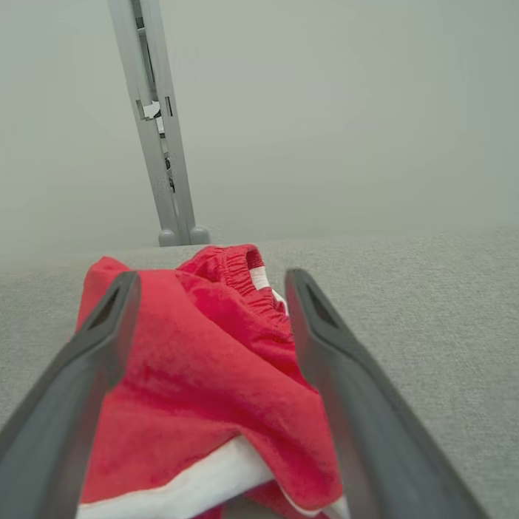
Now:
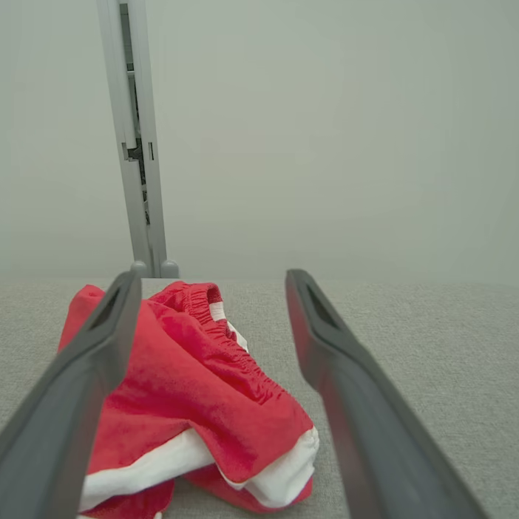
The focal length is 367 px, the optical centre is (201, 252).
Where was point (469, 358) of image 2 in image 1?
out of view
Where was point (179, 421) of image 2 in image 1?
[224, 427]
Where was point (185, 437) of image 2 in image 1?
[235, 447]
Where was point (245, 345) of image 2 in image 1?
hidden
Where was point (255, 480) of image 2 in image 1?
[335, 506]
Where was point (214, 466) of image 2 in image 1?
[275, 486]
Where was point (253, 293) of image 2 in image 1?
[297, 254]
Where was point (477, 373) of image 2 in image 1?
out of view
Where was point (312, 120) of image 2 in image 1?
[350, 51]
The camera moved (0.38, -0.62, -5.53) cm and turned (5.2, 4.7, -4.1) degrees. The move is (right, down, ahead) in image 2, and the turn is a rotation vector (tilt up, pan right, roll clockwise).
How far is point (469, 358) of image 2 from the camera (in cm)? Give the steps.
In image 1: out of view, so can't triangulate
Depth by eye ≈ 31.3 cm
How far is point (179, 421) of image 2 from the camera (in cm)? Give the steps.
In image 1: (224, 427)
Lens distortion: small
With the camera's turn undone = (224, 427) rotated by (-5.2, -4.7, 4.1) degrees = (180, 470)
Parallax in y = 470 − 421 = 49 px
Pixels from centre = 470 − 252 = 218 px
Depth = (focal length × move down − pixels from centre × move ahead) ÷ parallax = (367 × (-0.62) − 218 × (-5.53)) ÷ 49 = (-227.54 − (-1205.54)) ÷ 49 = 978 ÷ 49 = 20.0 cm
